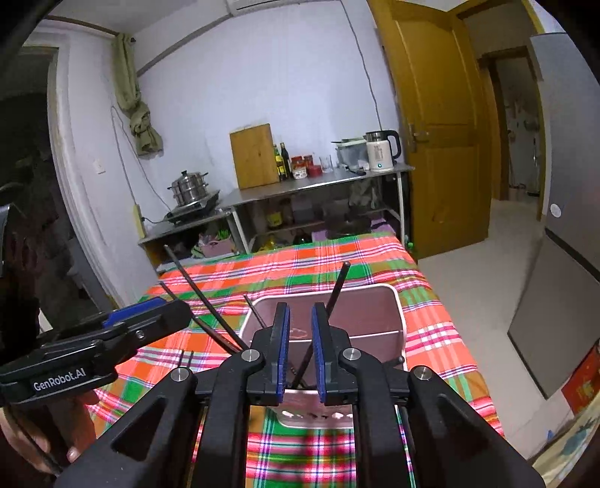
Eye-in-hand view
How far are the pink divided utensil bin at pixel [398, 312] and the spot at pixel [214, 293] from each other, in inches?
17.6 in.
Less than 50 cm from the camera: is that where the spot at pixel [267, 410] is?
Yes.
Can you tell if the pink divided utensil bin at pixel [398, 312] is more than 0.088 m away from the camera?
Yes.
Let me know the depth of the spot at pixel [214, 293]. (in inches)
20.7 in.
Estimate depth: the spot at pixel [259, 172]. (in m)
1.560 m.
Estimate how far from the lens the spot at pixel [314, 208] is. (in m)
1.631 m.
